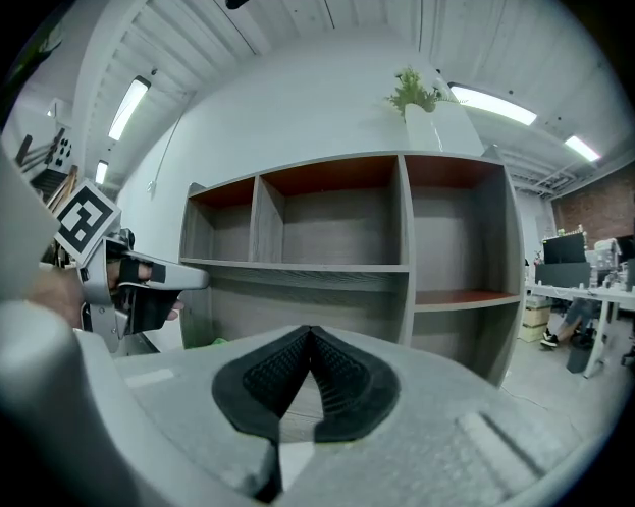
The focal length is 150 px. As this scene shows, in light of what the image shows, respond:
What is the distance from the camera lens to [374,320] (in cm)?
35.4

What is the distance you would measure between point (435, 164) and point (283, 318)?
527 mm

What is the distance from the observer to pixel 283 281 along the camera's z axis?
410mm

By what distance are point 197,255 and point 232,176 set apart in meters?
0.33

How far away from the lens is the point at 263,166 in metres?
0.48

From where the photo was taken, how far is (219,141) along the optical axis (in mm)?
588

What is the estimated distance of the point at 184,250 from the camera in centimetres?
40.5

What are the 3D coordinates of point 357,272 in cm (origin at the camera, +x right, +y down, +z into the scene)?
(6.6, 3.1, 25.1)

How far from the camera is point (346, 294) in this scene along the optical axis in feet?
1.24

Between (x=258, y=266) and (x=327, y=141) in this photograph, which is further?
(x=327, y=141)

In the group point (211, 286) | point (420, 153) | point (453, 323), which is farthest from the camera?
point (211, 286)

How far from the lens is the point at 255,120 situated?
1.733ft

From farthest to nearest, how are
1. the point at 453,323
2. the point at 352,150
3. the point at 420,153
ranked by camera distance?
the point at 352,150 > the point at 453,323 > the point at 420,153

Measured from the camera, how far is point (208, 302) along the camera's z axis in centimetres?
48.5

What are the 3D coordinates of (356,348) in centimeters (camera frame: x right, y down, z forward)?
(2.1, 5.2, 7.5)

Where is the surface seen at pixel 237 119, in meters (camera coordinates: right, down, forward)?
(-0.393, -0.667, 0.568)

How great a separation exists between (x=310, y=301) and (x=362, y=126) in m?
0.55

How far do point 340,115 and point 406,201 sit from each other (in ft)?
1.41

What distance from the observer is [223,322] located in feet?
1.58

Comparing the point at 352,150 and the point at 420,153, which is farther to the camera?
the point at 352,150

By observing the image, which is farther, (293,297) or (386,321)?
(293,297)

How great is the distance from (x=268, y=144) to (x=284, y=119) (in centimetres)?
12.7

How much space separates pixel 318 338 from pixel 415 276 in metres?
0.20
